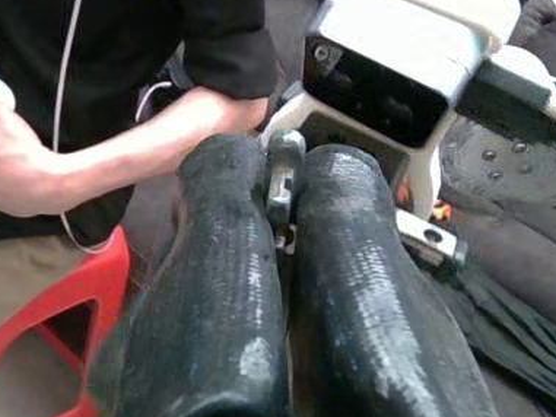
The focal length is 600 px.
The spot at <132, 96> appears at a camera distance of 594 mm.
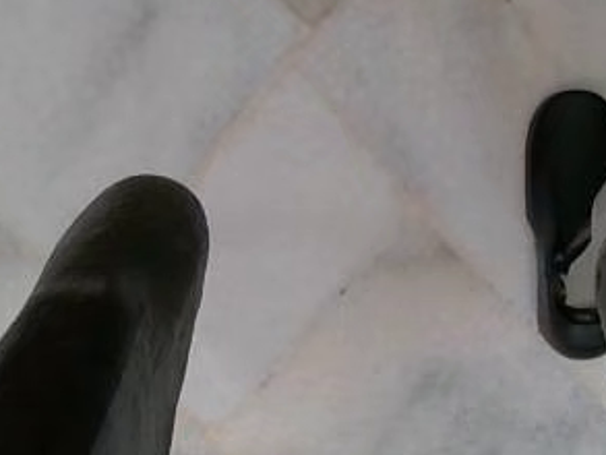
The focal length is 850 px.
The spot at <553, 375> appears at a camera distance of 609 mm.
